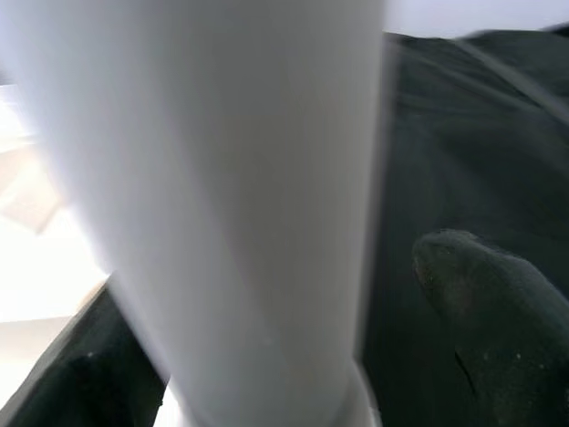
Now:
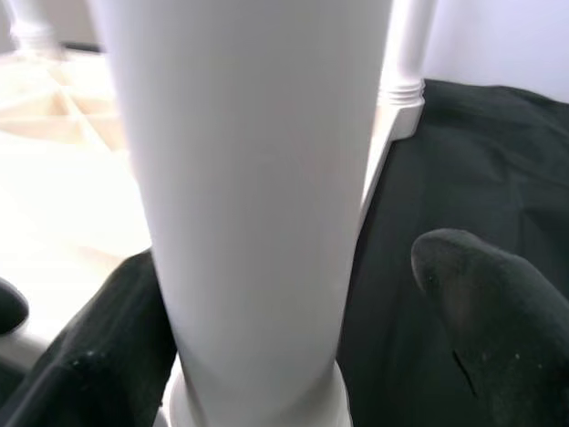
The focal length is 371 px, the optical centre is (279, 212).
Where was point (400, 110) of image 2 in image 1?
hidden
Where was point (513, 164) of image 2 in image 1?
[406, 104]
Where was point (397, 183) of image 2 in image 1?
hidden
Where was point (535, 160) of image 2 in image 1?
[421, 95]
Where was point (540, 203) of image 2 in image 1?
[440, 132]
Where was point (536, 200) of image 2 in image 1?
[436, 130]
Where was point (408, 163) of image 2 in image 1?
hidden
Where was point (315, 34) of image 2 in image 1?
out of view
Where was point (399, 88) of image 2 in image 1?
hidden
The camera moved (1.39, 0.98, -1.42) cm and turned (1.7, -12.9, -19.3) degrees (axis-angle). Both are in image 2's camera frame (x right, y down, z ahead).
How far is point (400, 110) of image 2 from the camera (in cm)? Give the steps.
In image 1: hidden, so can't triangulate
Depth ≈ 37.0 cm
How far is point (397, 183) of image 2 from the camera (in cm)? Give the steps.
In image 1: hidden, so can't triangulate
Depth ≈ 33.6 cm
